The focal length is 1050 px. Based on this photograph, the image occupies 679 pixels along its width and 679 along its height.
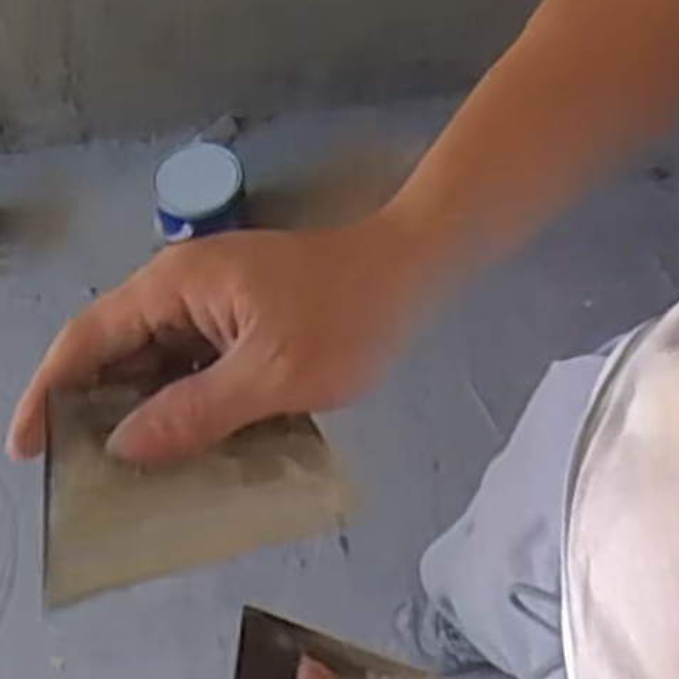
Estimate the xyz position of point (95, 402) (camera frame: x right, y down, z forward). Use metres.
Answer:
(-0.083, 0.020, 0.363)

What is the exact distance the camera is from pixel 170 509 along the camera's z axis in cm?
35.0

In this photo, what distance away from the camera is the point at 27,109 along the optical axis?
1778mm

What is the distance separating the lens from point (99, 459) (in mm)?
347

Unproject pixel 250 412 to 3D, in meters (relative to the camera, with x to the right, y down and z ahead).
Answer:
(-0.029, 0.022, 0.348)

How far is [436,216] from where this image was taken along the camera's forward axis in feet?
1.272

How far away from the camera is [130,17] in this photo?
166.3 centimetres

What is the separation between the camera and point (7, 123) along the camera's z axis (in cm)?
179.7

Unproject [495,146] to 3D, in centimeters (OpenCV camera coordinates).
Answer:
(6.2, -7.8, 41.6)

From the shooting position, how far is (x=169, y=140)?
74.03 inches

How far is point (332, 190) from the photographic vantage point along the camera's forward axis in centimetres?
180.6

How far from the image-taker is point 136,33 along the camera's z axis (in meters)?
1.698
